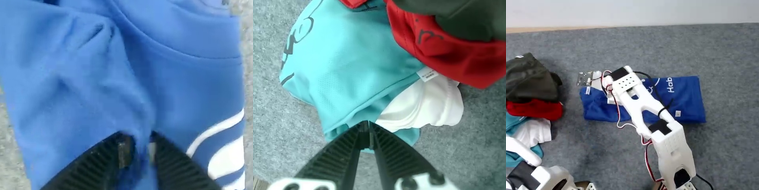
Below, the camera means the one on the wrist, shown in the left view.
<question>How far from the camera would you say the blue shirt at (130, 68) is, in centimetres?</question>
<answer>The blue shirt at (130, 68) sits about 11.9 centimetres away.</answer>
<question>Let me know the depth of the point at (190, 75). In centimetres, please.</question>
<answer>Its depth is about 11.8 centimetres.</answer>
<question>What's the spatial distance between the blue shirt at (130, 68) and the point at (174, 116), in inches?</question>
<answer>The distance is about 1.4 inches.</answer>
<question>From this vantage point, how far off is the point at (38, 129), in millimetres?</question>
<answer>124 millimetres or so.</answer>
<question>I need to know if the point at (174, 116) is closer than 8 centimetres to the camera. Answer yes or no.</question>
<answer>No</answer>
